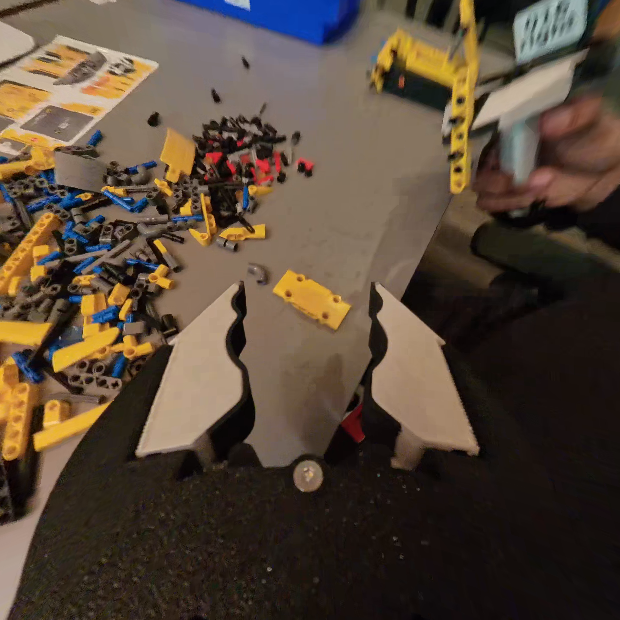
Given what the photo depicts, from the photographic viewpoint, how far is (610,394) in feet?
0.496

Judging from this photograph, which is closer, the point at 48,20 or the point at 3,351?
the point at 3,351

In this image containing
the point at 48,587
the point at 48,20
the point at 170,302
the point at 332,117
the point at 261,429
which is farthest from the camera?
the point at 48,20

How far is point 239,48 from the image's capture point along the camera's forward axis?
1.135 feet

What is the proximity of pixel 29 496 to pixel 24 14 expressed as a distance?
1.818ft

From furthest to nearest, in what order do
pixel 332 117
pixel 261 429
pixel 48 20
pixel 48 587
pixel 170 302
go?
pixel 48 20, pixel 332 117, pixel 170 302, pixel 261 429, pixel 48 587

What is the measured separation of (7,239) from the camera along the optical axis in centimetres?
18.7

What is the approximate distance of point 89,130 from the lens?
25.6 cm

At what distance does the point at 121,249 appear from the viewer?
20.1cm

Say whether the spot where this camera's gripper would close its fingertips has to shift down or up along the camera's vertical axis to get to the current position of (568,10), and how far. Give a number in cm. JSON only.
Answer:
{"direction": "up", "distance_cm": 19.4}

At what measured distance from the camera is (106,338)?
0.167 metres

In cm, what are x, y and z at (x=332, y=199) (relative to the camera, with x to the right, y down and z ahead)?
(2.2, -10.7, 25.0)

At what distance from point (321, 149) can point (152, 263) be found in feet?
0.676

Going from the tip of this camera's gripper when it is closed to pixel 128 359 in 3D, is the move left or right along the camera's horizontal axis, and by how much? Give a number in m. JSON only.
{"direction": "left", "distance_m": 0.117}

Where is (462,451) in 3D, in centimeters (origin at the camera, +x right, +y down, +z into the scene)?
(3.5, 3.3, 6.0)

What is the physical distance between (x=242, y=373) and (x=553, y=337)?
24.0cm

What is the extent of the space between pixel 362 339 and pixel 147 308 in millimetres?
155

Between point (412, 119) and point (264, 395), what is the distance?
0.358 metres

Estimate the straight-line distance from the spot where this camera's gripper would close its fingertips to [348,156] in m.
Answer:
0.199

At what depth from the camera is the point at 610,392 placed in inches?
5.98

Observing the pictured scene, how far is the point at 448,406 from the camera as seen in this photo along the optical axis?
0.070m

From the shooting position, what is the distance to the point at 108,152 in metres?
0.246

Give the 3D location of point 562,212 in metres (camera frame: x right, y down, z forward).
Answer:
(0.233, -0.090, 0.240)

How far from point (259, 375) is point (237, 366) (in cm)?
9.7

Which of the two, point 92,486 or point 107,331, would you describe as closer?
point 92,486

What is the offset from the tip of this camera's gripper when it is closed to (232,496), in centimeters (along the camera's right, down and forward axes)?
(-1.5, 4.9, -10.4)

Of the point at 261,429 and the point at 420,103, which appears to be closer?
the point at 261,429
